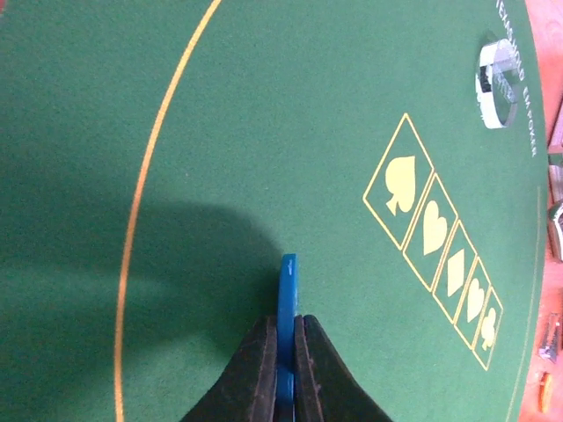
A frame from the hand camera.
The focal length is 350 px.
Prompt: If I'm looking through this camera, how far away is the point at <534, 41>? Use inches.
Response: 12.4

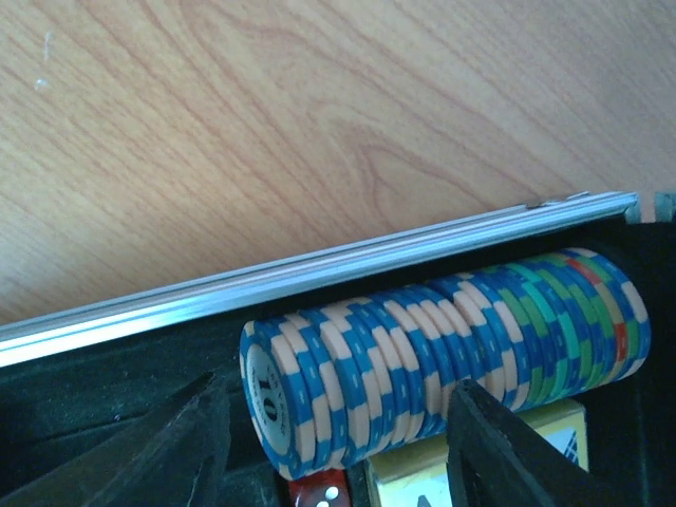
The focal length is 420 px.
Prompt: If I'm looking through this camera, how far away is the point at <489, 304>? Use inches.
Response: 3.9

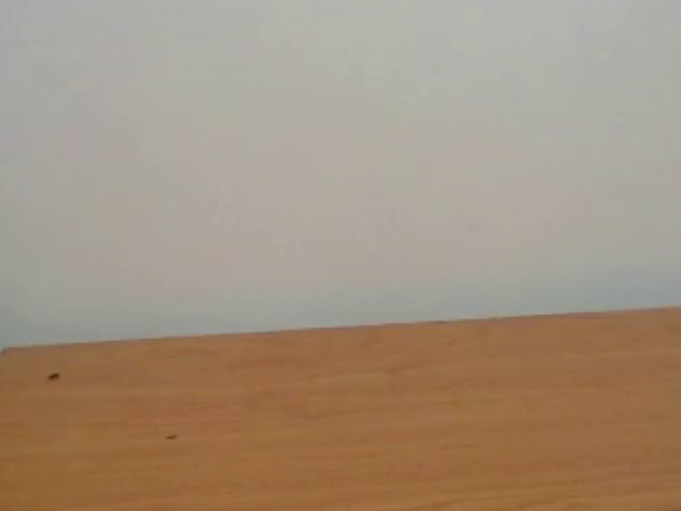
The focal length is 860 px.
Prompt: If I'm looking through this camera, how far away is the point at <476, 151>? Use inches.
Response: 19.7

